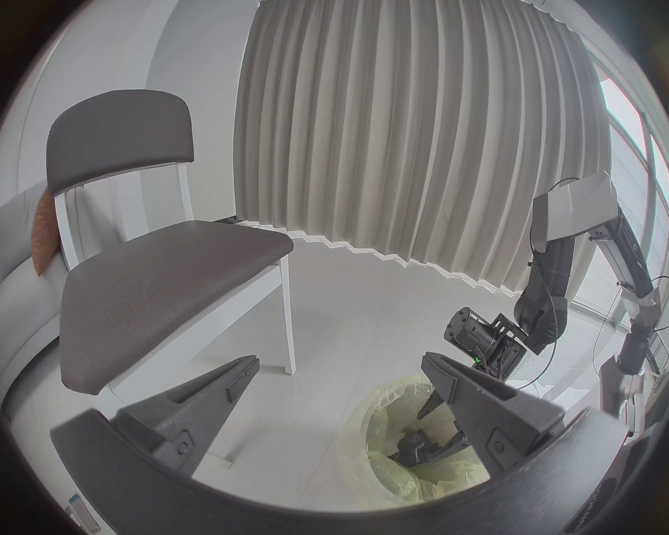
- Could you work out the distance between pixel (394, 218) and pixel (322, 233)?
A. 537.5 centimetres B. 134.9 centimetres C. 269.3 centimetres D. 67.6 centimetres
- D
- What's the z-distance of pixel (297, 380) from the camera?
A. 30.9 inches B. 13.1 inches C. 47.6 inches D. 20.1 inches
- D
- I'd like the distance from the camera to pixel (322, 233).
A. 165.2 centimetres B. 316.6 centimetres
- A
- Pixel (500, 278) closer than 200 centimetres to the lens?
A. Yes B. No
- A
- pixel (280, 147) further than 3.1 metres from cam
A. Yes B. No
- B
